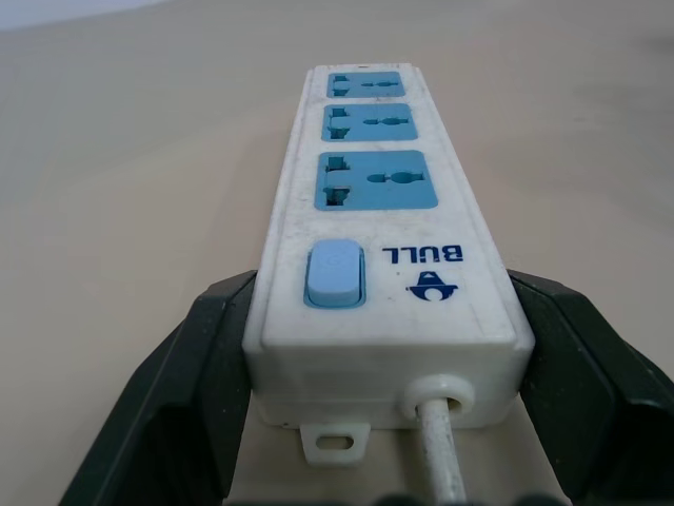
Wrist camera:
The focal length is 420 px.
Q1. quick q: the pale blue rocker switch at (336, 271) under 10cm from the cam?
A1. yes

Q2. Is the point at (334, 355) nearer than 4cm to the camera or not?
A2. no

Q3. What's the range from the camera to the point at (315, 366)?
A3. 8cm

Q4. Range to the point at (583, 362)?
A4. 6cm

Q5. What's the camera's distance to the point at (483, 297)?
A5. 8cm

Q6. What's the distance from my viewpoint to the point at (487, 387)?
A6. 8cm

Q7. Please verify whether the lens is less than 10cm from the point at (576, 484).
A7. yes

